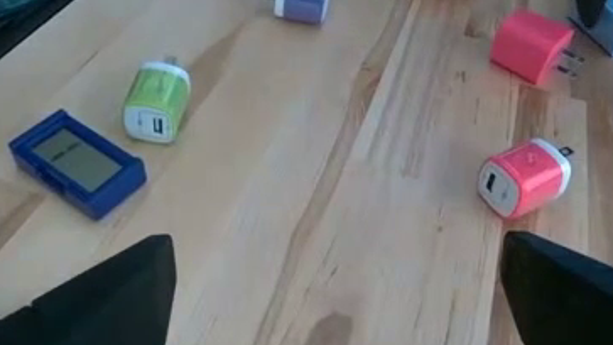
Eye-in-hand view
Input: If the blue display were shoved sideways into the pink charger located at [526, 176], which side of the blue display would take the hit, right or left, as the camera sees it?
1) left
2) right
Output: 2)
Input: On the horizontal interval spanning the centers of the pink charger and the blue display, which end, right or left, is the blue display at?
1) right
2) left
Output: 2)
